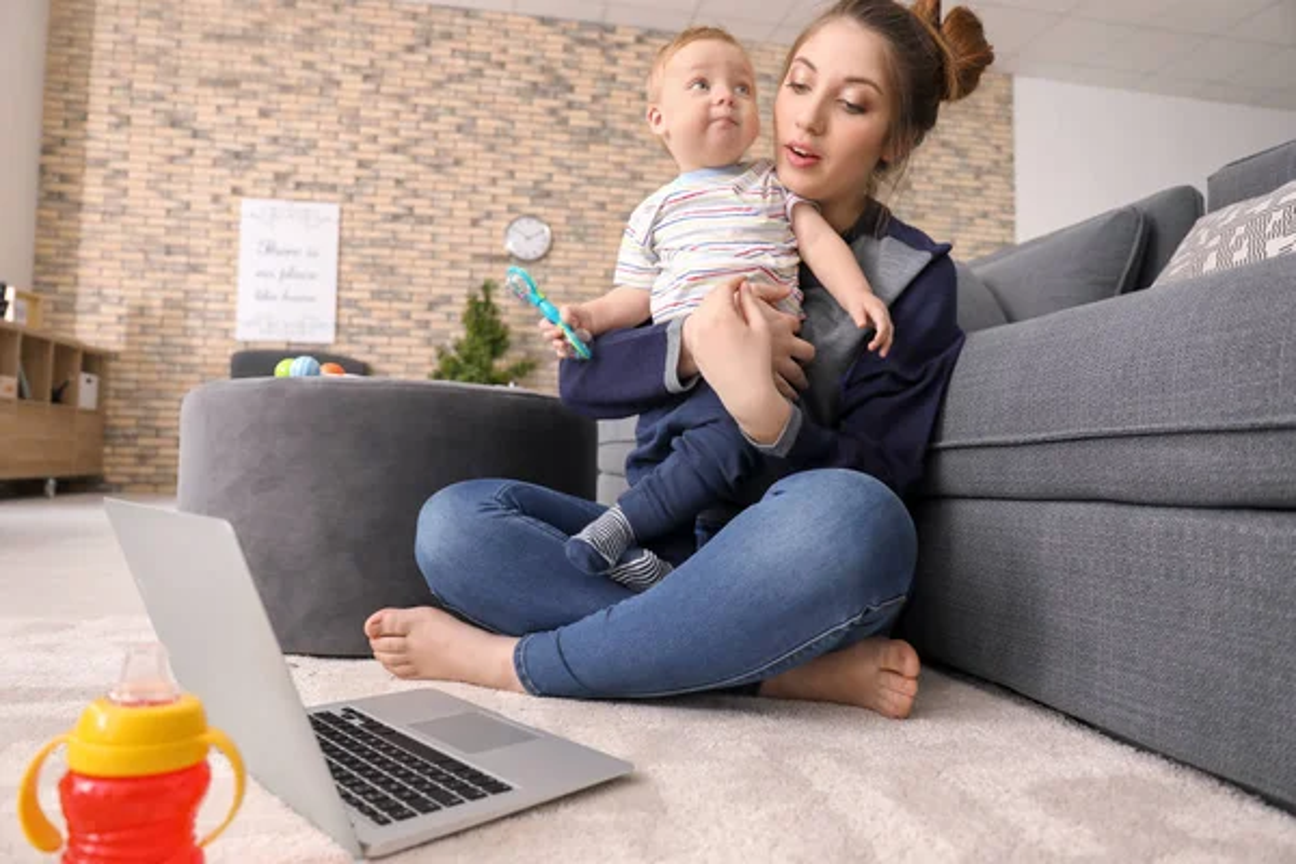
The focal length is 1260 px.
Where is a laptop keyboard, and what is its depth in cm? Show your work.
Location: (394, 770)
Opposite edges: (316, 737), (502, 793)
Size in the image = √((502 - 316)² + (793 - 737)²) = 194 px
Real size ≈ 14.2 cm
Depth = focal length × real size / size in the image = 1260 × 14.2 / 194 = 92.2 cm
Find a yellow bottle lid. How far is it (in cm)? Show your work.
Location: (139, 737)
Opposite edges: (68, 748), (206, 729)
Size in the image = √((206 - 68)² + (748 - 729)²) = 139 px
Real size ≈ 7.2 cm
Depth = focal length × real size / size in the image = 1260 × 7.2 / 139 = 65.3 cm
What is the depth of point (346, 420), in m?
1.38
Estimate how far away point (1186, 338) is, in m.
1.00
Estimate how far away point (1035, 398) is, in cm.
116.4
